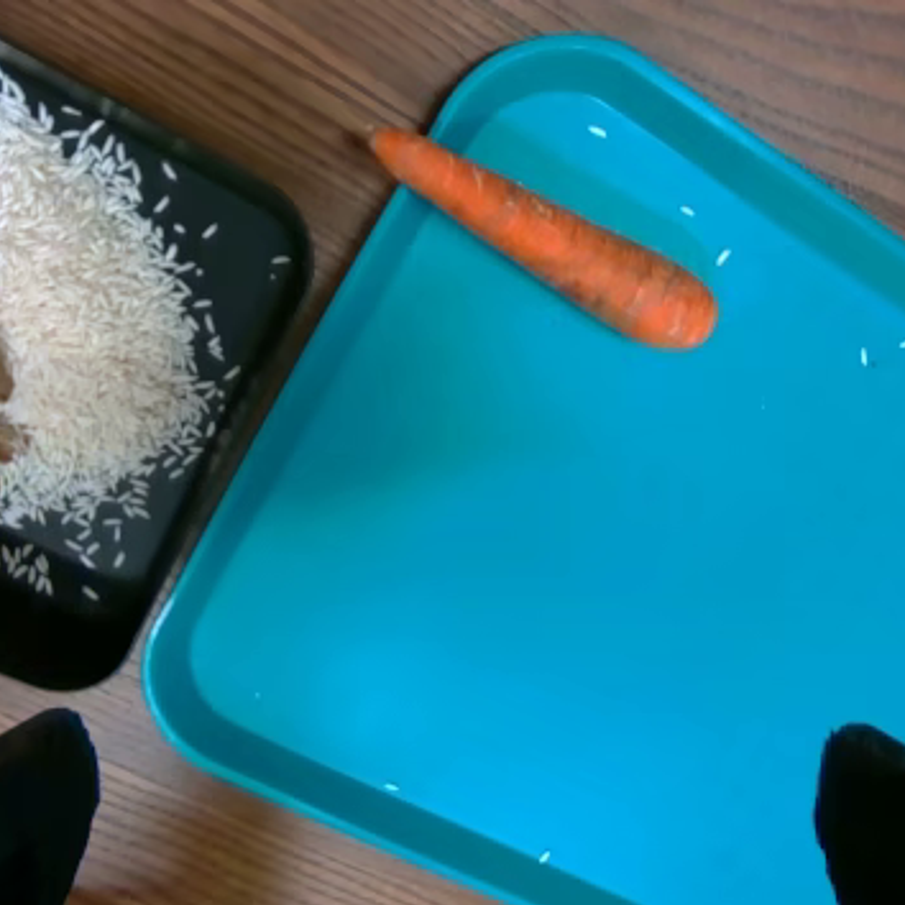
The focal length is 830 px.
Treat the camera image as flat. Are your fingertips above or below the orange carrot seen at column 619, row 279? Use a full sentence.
In the camera image, the fingertips are below the orange carrot seen at column 619, row 279.
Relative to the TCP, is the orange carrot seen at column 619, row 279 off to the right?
Yes.
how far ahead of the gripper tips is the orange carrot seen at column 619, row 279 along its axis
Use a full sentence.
Along where the gripper points, the separation between its tips and the orange carrot seen at column 619, row 279 is 20cm.
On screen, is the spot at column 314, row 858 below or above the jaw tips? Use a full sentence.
In the picture, the spot at column 314, row 858 is below the jaw tips.
